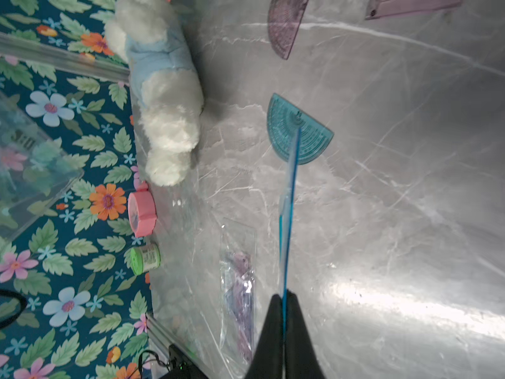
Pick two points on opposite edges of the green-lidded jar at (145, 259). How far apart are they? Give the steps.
True size ≈ 6.2 cm
Edges: (142, 246), (148, 270)
Size in pixels = sqrt((148 - 142)^2 + (270 - 246)^2) = 25 px
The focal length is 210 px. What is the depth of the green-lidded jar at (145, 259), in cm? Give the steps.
Depth = focal length * true size / size in pixels = 210 * 6.2 / 25 = 52.1 cm
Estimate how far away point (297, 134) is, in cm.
24.2
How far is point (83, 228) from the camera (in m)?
0.621
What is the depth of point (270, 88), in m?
0.267
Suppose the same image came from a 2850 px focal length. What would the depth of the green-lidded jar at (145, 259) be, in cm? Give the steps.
Depth = focal length * true size / size in pixels = 2850 * 6.2 / 25 = 706.8 cm
